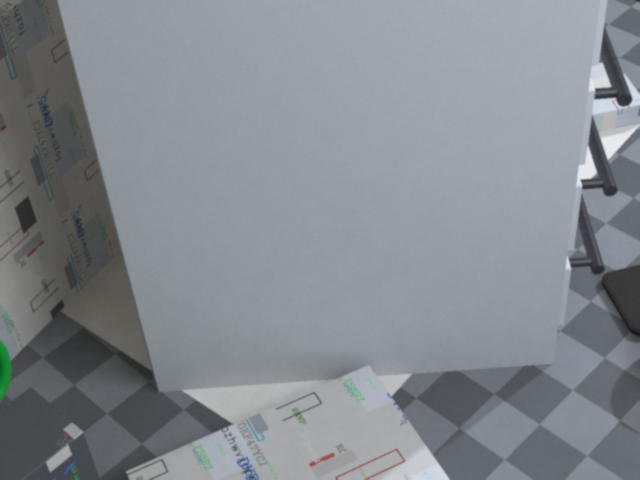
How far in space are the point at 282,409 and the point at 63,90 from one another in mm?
303

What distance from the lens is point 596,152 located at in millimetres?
887

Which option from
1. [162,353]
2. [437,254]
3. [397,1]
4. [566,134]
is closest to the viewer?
[397,1]

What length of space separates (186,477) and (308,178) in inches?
9.62

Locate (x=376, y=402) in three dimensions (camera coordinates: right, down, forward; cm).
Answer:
(4.3, 12.5, 88.0)

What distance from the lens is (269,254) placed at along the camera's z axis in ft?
2.695

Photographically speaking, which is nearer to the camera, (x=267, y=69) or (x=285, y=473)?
(x=267, y=69)

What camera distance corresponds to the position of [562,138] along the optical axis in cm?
75.6

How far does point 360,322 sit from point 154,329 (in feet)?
0.516

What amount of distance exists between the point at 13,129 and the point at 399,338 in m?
0.336

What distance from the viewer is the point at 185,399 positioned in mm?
920

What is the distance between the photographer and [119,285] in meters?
1.014

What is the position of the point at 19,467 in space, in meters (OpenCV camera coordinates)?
(-0.201, 0.153, 0.768)

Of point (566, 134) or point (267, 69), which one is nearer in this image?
point (267, 69)

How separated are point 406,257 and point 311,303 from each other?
83mm

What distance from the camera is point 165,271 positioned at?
2.720ft

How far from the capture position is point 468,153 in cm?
76.2

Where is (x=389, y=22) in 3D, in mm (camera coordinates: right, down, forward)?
(42, -130, 687)

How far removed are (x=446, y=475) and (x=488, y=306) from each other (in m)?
0.132

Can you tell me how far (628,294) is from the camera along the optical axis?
0.959 m

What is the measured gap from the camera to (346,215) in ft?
2.616

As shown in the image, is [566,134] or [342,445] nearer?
[566,134]

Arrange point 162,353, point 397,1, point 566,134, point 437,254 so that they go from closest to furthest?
point 397,1, point 566,134, point 437,254, point 162,353
